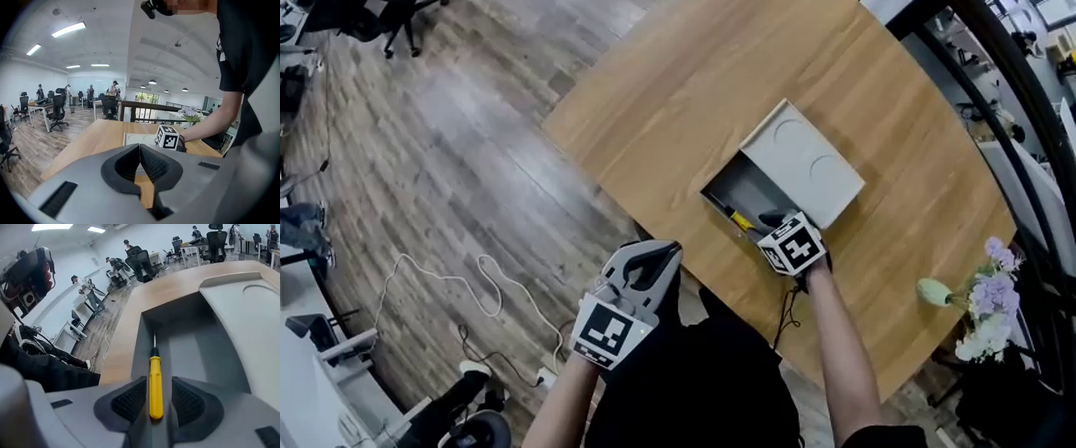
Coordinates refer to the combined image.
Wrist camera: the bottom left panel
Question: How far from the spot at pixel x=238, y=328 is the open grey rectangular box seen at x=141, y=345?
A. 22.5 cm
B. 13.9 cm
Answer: B. 13.9 cm

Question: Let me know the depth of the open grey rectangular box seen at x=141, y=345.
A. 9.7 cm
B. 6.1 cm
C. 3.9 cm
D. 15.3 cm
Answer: D. 15.3 cm

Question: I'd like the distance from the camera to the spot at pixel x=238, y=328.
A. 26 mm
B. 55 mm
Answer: B. 55 mm

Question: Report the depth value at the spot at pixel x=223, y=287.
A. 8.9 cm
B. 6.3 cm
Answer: A. 8.9 cm

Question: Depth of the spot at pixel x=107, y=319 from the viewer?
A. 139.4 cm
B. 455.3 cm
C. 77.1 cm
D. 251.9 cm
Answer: D. 251.9 cm

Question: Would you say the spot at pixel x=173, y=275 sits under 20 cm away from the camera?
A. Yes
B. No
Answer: B. No

